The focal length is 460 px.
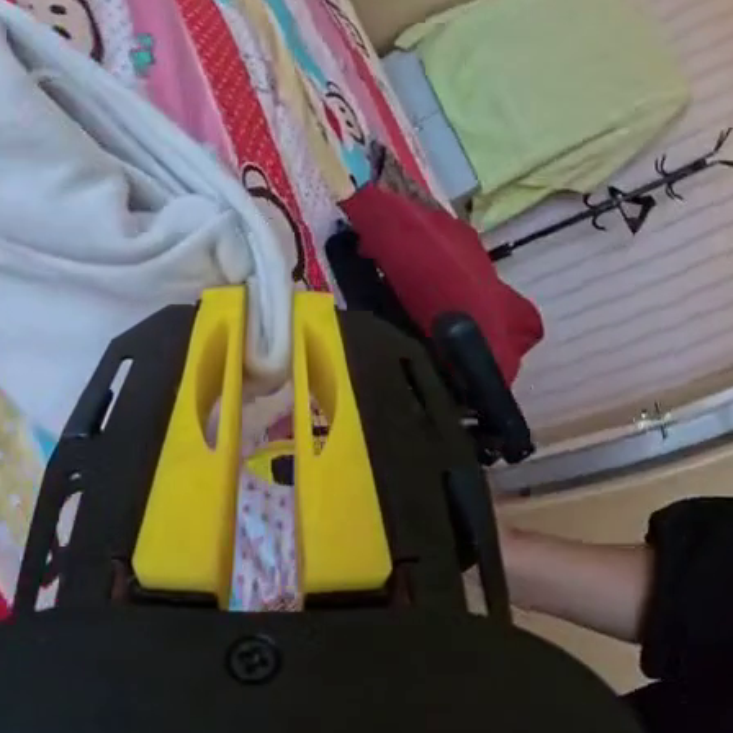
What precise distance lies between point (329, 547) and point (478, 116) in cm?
222.8

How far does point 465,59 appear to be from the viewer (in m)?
1.845

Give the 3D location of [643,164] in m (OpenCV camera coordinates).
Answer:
(1.443, -0.939, 1.992)

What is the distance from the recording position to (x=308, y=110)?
72.9 centimetres

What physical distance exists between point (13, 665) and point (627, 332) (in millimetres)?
2732

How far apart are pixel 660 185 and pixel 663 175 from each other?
0.188 ft

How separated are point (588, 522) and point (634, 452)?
0.516 metres

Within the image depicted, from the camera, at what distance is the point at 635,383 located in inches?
93.58

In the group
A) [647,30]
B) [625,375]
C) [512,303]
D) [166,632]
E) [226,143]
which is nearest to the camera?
[166,632]

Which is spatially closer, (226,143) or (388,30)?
(226,143)

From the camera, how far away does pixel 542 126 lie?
73.16 inches

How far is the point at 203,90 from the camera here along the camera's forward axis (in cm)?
49.9

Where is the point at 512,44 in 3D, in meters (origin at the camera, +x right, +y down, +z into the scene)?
(0.752, -1.440, 1.784)

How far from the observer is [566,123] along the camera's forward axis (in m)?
1.837

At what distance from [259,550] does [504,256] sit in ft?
7.538

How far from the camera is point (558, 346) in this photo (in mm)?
2510

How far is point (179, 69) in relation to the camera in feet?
1.537

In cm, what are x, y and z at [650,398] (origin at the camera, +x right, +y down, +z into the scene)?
(157.7, 21.5, 235.4)

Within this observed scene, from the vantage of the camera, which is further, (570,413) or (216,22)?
(570,413)

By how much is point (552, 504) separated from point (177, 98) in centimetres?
190.3

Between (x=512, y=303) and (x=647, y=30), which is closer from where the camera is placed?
(x=512, y=303)

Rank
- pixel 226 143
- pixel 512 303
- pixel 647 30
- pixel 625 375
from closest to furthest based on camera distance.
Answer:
1. pixel 226 143
2. pixel 512 303
3. pixel 647 30
4. pixel 625 375

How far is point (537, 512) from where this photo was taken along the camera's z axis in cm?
180.4
